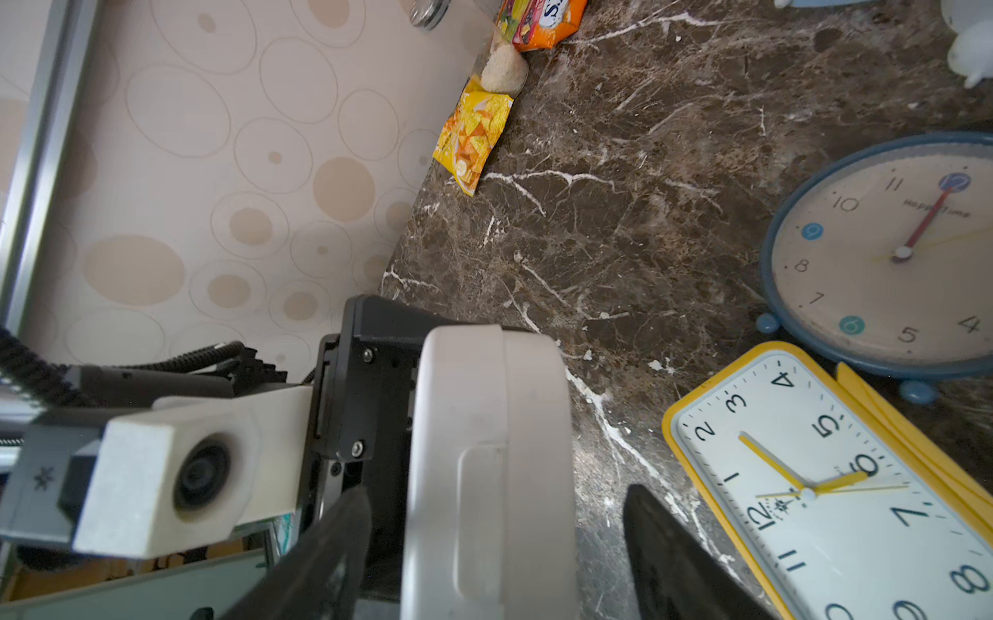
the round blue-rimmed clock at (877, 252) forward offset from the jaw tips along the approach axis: 0.13 meters
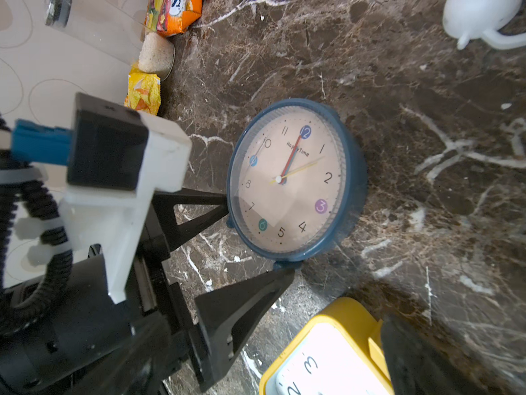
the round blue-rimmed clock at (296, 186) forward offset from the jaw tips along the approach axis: 0.11 meters
